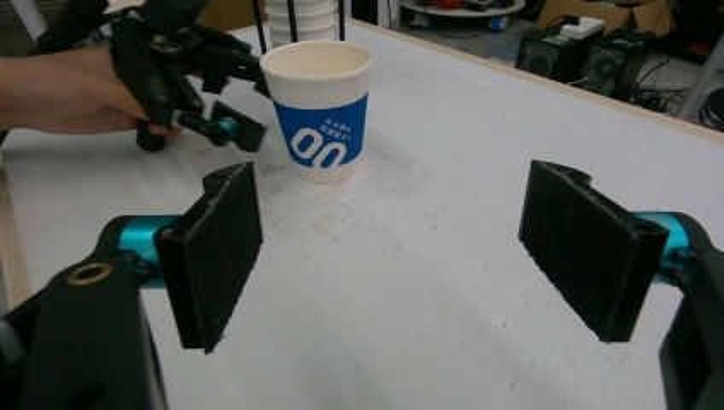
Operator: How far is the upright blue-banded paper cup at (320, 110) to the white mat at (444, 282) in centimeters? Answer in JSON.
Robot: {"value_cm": 14}
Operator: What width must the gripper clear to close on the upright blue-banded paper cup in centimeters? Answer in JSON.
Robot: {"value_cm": 6}
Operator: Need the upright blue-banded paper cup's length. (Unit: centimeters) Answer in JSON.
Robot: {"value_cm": 11}
